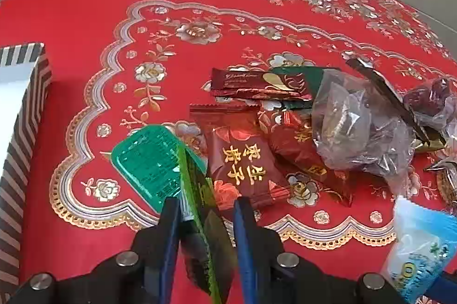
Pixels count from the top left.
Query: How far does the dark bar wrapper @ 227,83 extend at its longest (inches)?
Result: about 3.4 inches
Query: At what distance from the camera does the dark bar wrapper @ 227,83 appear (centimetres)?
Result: about 23.6 centimetres
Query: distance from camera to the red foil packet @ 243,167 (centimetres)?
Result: about 17.5 centimetres
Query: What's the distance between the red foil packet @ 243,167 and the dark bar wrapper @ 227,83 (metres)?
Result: about 0.088 metres
